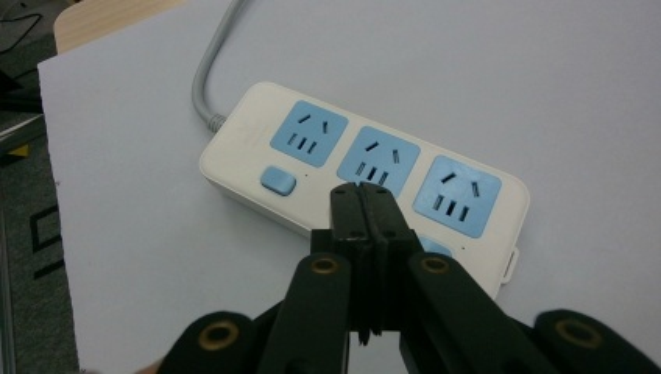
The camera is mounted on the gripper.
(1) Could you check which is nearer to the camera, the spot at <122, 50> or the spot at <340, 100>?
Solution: spot at <340, 100>
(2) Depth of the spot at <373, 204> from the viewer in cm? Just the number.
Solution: 10.2
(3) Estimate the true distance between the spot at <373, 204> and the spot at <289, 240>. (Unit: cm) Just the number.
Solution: 10.7
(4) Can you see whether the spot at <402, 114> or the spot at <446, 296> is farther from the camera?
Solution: spot at <402, 114>
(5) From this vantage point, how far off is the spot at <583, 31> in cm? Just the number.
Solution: 23.3
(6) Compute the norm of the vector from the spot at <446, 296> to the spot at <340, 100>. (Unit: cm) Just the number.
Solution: 18.9
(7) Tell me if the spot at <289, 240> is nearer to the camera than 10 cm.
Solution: No.
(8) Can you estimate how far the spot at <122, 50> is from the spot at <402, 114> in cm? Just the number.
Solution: 23.6
